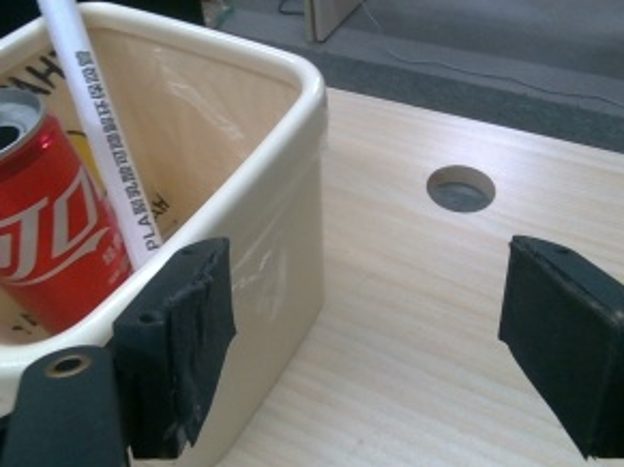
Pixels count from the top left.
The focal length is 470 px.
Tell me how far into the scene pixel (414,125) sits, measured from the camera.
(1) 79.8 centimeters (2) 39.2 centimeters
(2)

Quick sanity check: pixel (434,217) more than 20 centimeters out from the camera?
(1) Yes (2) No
(1)

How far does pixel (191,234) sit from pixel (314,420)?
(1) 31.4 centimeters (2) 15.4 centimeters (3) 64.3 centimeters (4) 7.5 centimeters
(2)

